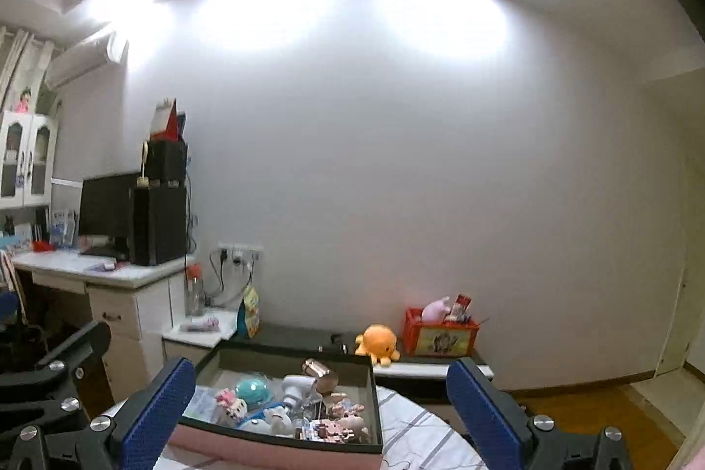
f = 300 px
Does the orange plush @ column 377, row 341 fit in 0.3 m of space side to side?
Yes

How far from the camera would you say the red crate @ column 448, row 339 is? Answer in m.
1.24 m

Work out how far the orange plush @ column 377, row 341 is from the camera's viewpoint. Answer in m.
1.19 m

